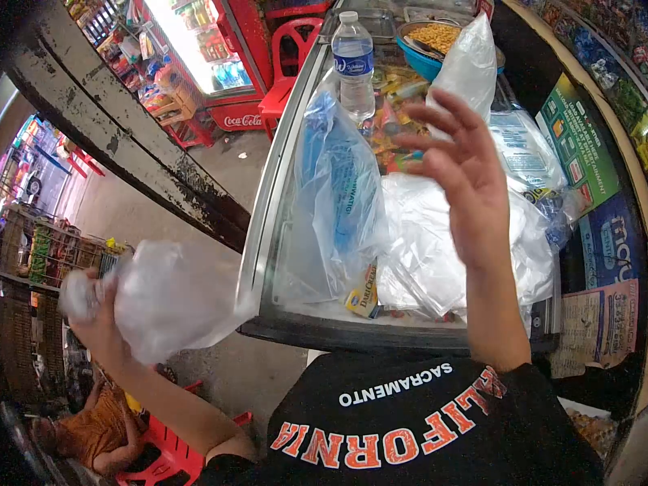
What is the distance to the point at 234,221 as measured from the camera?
1.827 feet

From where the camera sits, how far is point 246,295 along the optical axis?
0.442 meters

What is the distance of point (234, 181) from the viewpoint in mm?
1709

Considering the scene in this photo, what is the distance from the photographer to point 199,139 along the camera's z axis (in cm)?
196.2

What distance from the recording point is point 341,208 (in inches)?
10.36

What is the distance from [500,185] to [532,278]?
35.4cm

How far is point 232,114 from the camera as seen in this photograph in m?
1.552

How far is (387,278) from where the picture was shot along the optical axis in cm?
41.4

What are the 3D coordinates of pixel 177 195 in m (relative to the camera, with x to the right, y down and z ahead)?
(-0.260, -0.084, 0.378)

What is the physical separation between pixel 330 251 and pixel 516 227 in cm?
36.5

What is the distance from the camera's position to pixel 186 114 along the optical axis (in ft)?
4.535

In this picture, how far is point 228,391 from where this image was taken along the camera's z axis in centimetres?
119.5

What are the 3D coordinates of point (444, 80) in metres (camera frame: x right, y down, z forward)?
(0.169, -0.238, 0.273)

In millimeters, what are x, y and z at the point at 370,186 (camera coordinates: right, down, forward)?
(52, -63, 272)
